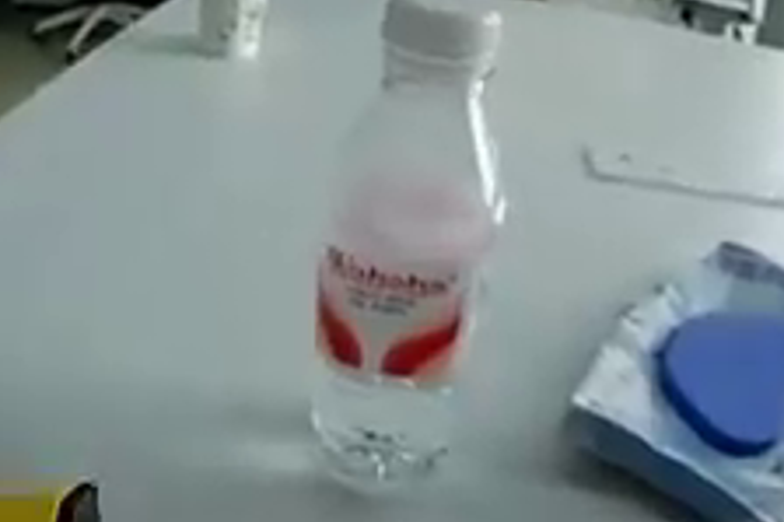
Q1. Could you tell me whether the bottle near column 414, row 187 would fit into a gap 0.1 meters wide? Write 1 for yes and 0 for no.
A1. 1

Q2. Please give distance of the bottle near column 414, row 187 from the blue disc near column 733, row 369. I need it in m.
A2. 0.216

